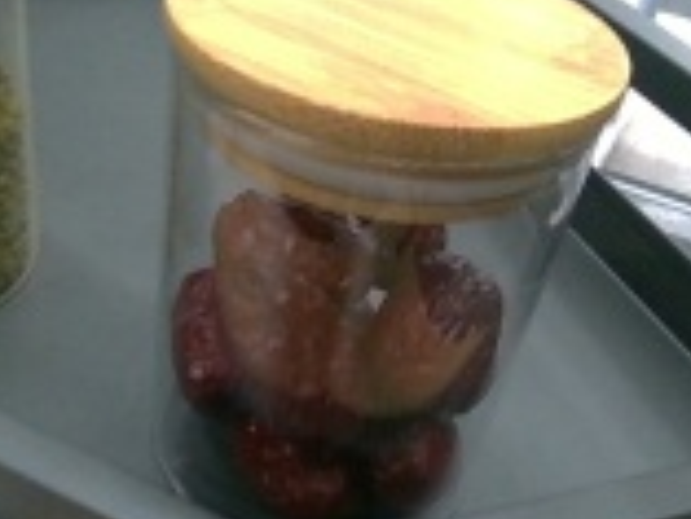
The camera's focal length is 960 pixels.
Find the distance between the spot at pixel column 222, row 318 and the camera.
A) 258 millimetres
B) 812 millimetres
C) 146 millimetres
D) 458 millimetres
C
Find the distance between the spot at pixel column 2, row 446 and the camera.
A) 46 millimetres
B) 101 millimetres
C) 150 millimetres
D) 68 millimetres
C
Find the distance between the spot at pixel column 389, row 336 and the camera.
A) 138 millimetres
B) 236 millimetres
A
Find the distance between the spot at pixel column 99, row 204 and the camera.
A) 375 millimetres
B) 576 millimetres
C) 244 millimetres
C
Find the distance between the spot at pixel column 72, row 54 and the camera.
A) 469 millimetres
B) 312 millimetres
B
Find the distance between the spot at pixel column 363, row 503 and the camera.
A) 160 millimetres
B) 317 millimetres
A
